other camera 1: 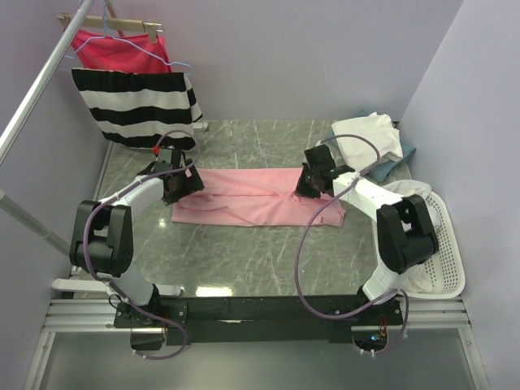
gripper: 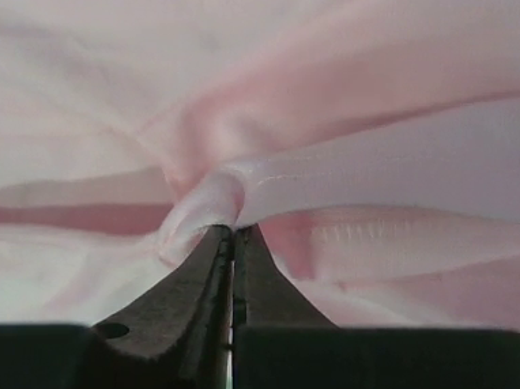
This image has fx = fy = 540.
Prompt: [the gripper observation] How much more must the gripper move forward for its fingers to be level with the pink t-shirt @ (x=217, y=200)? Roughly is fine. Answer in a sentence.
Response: The forward distance from the fingertips along the tool axis to the pink t-shirt @ (x=217, y=200) is 3 centimetres.

